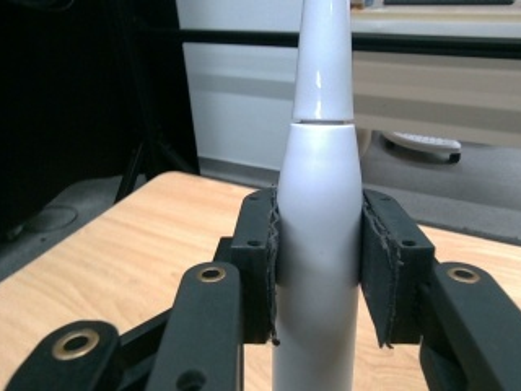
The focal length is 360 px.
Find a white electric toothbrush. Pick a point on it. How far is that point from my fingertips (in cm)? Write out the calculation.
Where the fingertips would meet: at (313, 216), depth ≈ 11.2 cm
White electric toothbrush: at (318, 188), depth ≈ 8.9 cm
Ahead = object depth - fingertip depth = 8.9 - 11.2 = -2.3 cm
Right of the fingertips ≈ -0.1 cm
Down from the fingertips ≈ -0.8 cm
Straight-line distance = sqrt(ahead^2 + right^2 + down^2) = sqrt((-2.3)^2 + (-0.1)^2 + (-0.8)^2) = 2.4 cm
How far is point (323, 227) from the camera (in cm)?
9.0
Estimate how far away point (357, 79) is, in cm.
133.5
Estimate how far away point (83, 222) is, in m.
1.49
